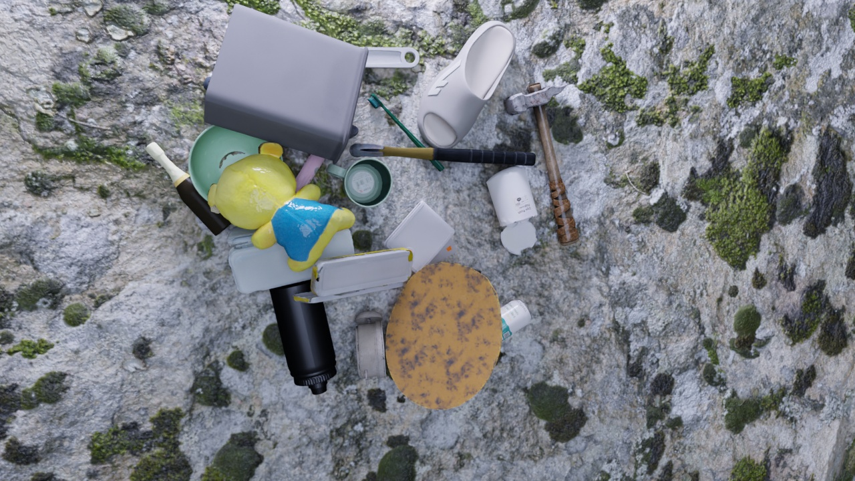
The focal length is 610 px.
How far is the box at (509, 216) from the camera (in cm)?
116.1
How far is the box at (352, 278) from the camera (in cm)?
105.0
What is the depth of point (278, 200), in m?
0.93
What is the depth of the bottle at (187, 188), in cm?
104.4
